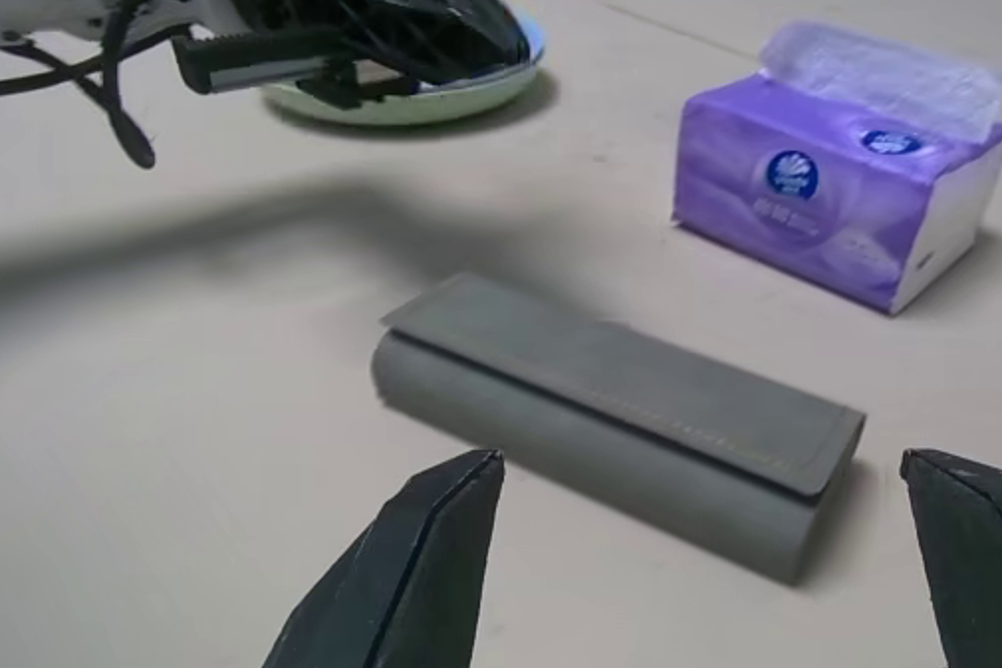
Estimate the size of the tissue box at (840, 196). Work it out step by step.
Actual span ≈ 13.7 cm
Endpoints: (677, 164), (977, 224)
Apparent span = sqrt((977 - 677)^2 + (224 - 164)^2) = 306 px
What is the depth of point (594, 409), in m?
0.23
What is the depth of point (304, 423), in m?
0.26
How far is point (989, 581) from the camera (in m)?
0.10
